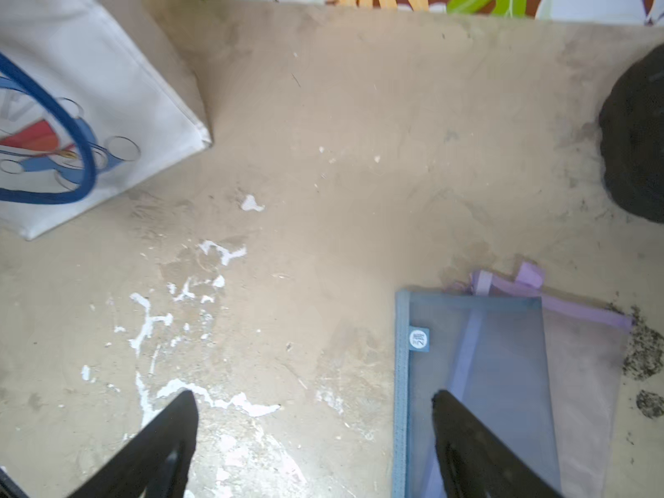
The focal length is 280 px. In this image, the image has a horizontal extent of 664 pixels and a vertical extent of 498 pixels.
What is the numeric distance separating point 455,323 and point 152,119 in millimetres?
403

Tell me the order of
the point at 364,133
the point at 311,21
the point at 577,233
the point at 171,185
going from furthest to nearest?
the point at 311,21 → the point at 171,185 → the point at 364,133 → the point at 577,233

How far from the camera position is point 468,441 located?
0.076 meters

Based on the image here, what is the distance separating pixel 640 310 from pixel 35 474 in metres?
0.627

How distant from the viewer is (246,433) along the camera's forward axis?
0.273 m

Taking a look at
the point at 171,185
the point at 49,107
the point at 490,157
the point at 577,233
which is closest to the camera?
the point at 49,107

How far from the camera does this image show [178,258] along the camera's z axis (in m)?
0.341

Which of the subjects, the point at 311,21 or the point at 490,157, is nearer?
the point at 490,157

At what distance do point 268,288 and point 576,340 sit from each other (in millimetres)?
290

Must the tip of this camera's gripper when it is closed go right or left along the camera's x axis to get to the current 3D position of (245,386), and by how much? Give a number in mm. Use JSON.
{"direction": "left", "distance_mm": 85}

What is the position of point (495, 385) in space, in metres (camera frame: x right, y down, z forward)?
(0.141, 0.111, 0.254)

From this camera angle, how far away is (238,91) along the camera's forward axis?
0.407m

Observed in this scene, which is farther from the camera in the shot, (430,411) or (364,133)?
(364,133)

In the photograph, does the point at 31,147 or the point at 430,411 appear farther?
the point at 31,147

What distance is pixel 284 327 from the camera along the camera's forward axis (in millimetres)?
297

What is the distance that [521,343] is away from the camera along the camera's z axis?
0.845 feet

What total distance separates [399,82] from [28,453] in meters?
0.611

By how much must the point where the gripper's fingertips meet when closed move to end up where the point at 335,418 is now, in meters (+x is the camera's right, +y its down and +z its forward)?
(0.008, 0.099, 0.171)

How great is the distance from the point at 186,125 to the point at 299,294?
10.20 inches

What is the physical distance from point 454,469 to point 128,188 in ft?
1.544

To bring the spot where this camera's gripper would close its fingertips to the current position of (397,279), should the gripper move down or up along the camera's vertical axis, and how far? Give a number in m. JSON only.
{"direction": "up", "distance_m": 0.021}

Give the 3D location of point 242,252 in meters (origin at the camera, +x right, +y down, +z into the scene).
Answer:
(-0.108, 0.004, 0.330)

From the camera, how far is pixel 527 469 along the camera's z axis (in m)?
0.066

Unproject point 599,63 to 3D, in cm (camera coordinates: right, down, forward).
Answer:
(29.7, -19.4, 33.4)

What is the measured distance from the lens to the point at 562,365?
0.255 meters

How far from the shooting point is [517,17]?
0.383 m

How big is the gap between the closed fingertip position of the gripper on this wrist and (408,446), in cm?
20.0
